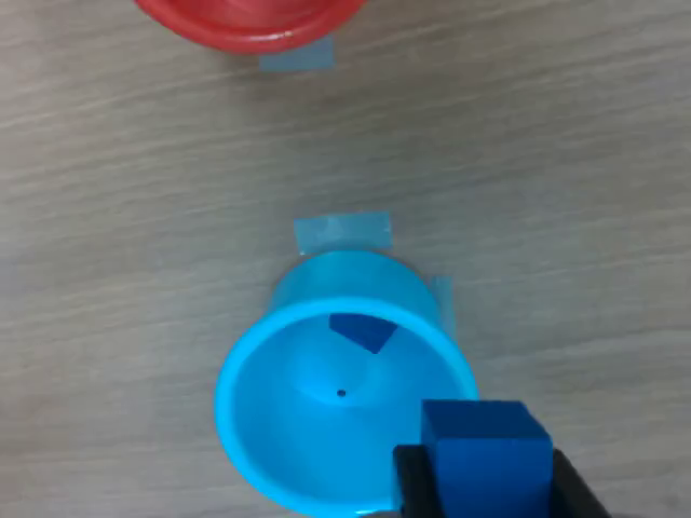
So how far away from us is the surface at (642, 128) in this picture?
28 cm
So how far away from us is the surface at (194, 432) in this picture?
35 cm
So how far away from us is the surface at (486, 55) in this picture?
27 cm
So how far away from us is the surface at (487, 65) in this picture?
27 cm
